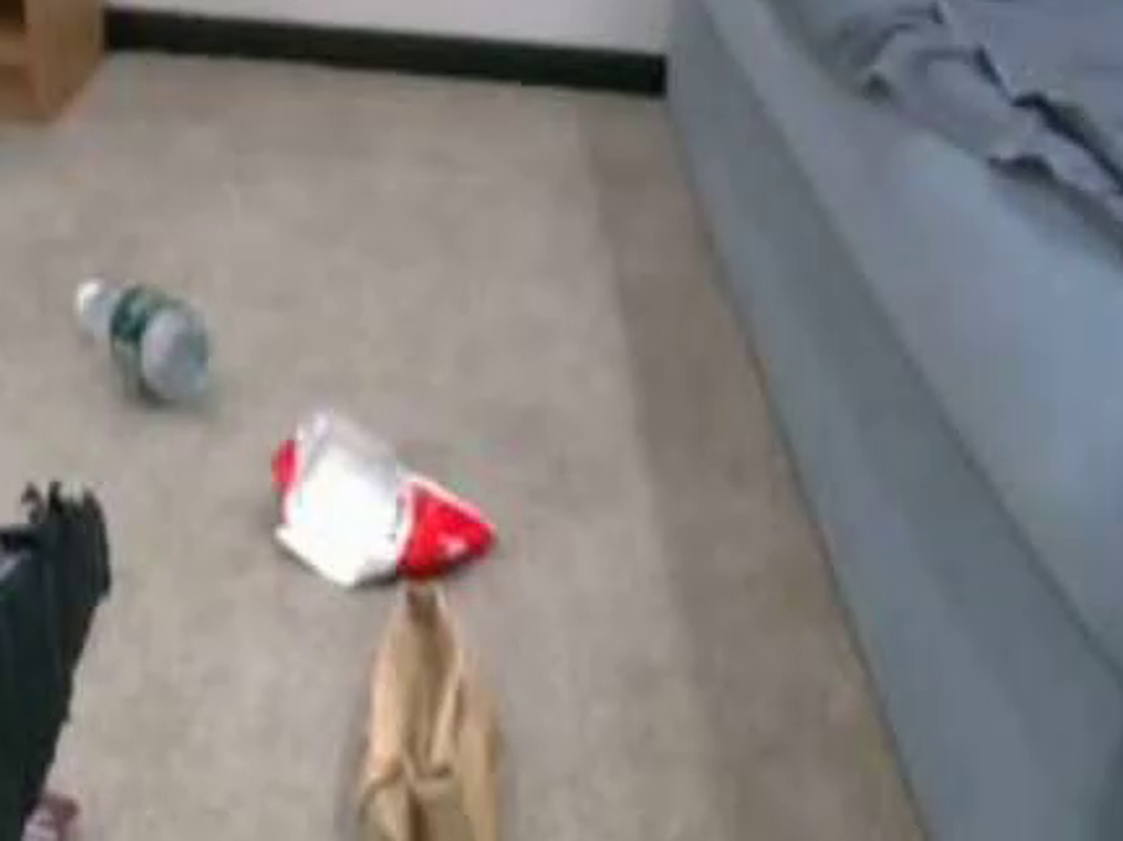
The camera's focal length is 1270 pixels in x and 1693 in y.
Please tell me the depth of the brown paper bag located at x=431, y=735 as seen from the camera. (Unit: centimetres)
69.8
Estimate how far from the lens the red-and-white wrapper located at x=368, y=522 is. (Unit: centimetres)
88.6
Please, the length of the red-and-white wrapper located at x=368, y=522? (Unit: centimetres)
13.9
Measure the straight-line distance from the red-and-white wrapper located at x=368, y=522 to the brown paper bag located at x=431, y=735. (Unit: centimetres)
21.7
